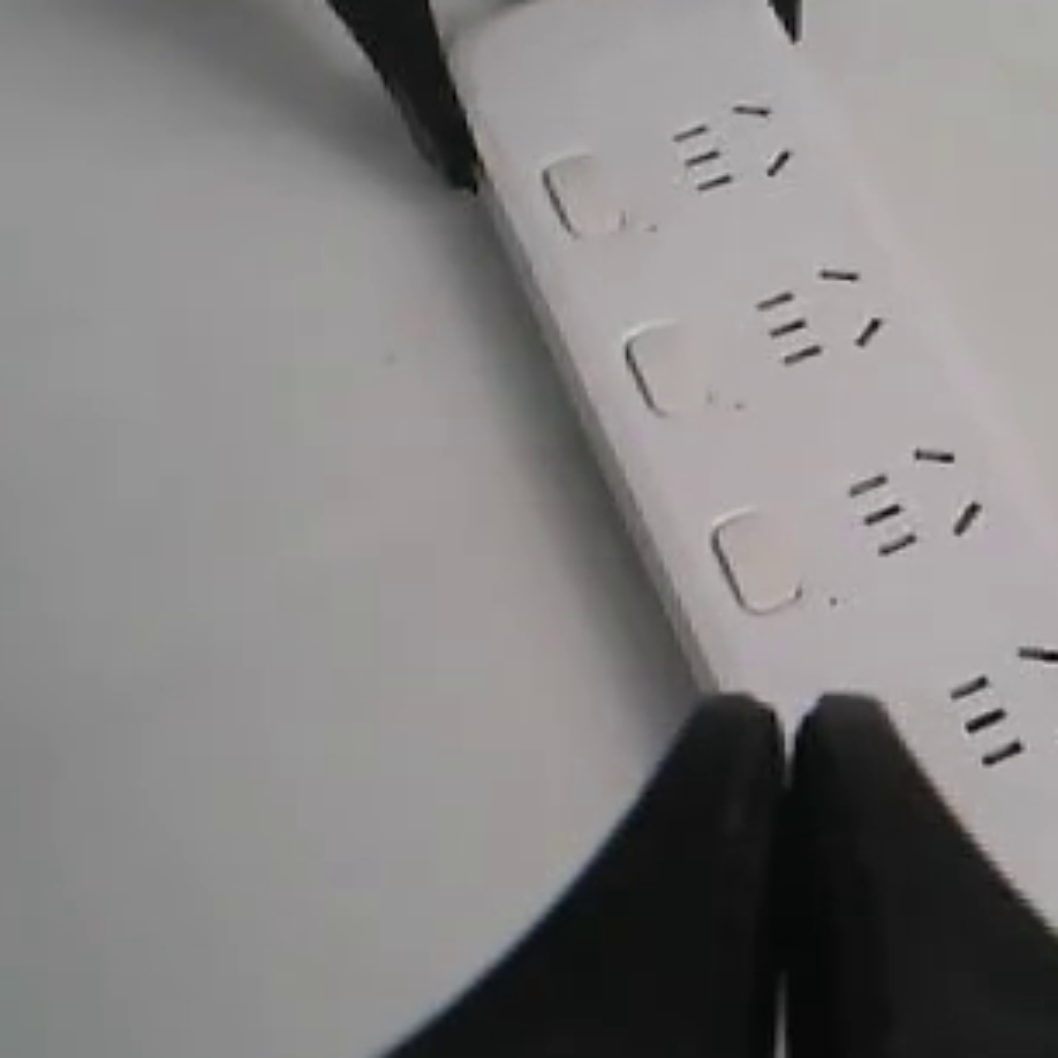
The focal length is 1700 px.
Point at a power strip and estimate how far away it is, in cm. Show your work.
Pixel: (817, 475)
Endpoints: (688, 655), (1023, 475)
Apparent size = √((1023 − 688)² + (655 − 475)²) = 380 px
True size ≈ 7.2 cm
Distance = focal length × true size / apparent size = 1700 × 7.2 / 380 = 32.2 cm
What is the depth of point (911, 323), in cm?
33.4
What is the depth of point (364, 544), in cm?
33.8
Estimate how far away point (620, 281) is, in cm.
33.4
